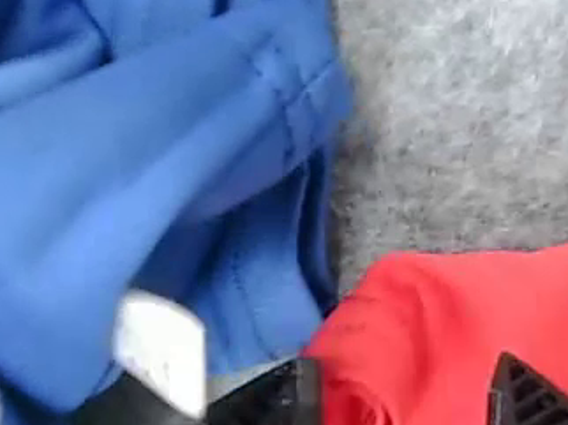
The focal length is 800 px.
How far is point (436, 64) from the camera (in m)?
0.139
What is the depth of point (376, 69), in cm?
13.9
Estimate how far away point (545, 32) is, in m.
0.136
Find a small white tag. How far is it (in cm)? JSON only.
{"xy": [161, 337], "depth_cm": 11.0}
